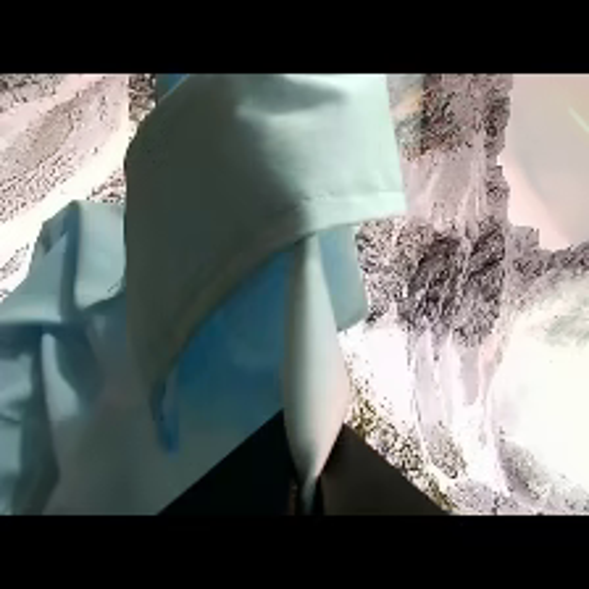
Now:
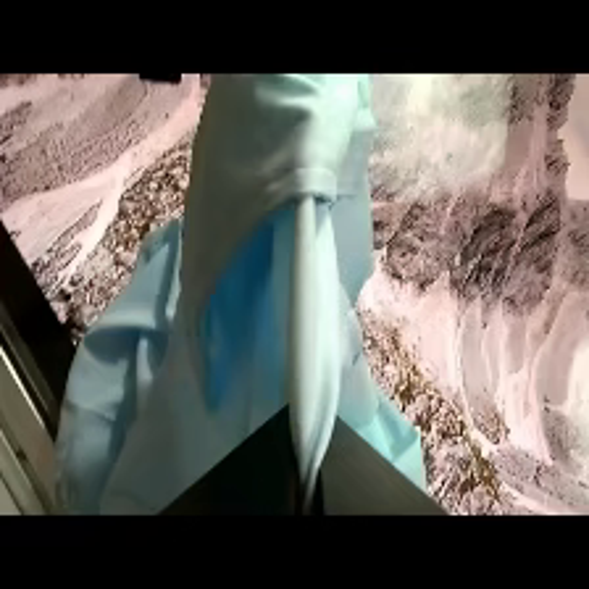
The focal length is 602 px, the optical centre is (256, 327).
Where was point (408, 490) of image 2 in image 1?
on the gripper
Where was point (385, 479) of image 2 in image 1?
on the gripper
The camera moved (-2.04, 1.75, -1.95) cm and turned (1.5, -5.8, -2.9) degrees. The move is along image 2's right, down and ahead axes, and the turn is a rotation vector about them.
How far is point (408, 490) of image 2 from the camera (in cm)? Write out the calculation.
Same point in image 1: it moves with the camera, so can't triangulate
Depth ≈ 11.0 cm
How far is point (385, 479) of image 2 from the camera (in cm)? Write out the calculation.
Same point in image 1: it moves with the camera, so can't triangulate
Depth ≈ 11.7 cm
